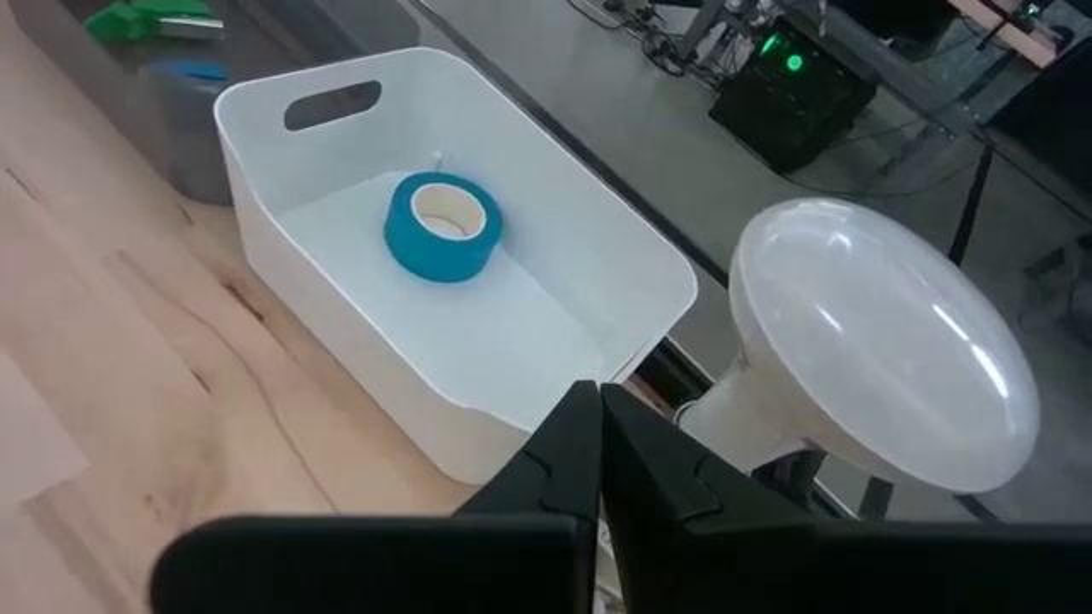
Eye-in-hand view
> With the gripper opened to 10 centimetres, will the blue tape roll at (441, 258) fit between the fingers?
Yes
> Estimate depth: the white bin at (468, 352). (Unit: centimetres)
Roughly 29.2 centimetres.
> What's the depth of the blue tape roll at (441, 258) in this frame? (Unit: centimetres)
Looks like 29.7 centimetres.
